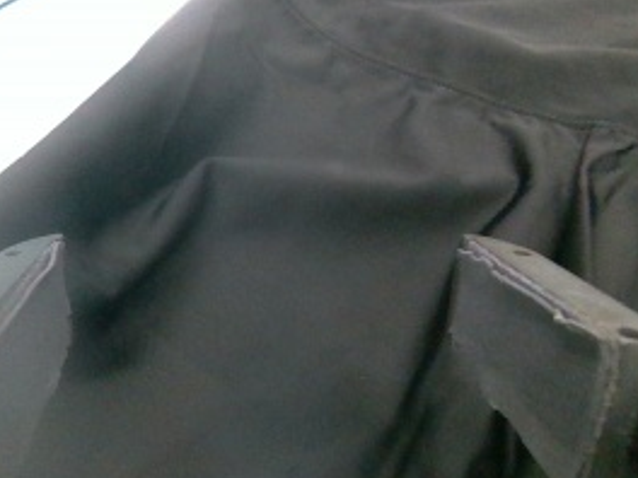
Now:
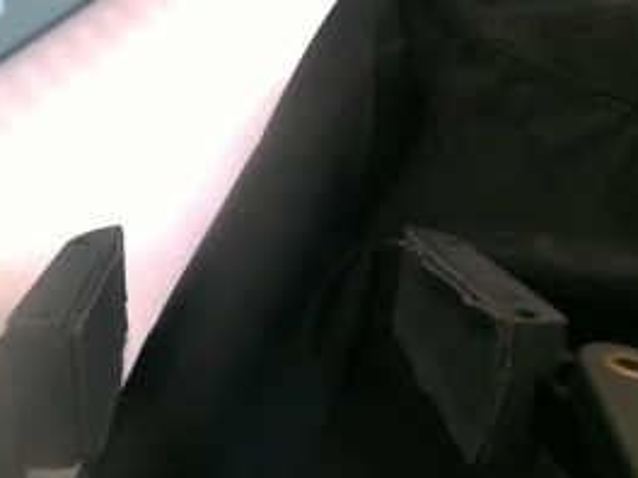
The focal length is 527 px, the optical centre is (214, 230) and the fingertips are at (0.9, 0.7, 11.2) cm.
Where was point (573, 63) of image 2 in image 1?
[377, 48]
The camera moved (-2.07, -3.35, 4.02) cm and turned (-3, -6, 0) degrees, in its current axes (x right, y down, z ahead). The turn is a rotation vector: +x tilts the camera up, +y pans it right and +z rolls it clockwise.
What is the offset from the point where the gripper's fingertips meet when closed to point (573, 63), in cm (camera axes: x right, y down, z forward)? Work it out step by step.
In image 1: (377, 48)
Lens distortion: small
Corrected for the turn = (377, 48) rotated by (3, 6, 0) degrees = (444, 8)
Disparity in x = 444 − 573 = -129 px
Pixels from centre = 444 − 214 = 230 px
Depth = (focal length × move right − pixels from centre × move ahead) ÷ disparity = (527 × (-2.07) − 230 × 4.02) ÷ (-129) = (-1090.89 − 924.6) ÷ (-129) = -2015.49 ÷ (-129) = 15.6 cm
Right of the camera = (x − centre x) × depth ÷ focal length = (573 − 214) × 15.6 ÷ 527 = 10.6 cm
Down from the camera = (y − centre y) × depth ÷ focal length = (63 − 230) × 15.6 ÷ 527 = -4.9 cm
From the fingertips = (right, down, depth) − fingertips = (10.6, -4.9, 15.6) − (0.9, 0.7, 11.2) = (9.7, -5.6, 4.4) cm
Is that point where the fingertips would close? no
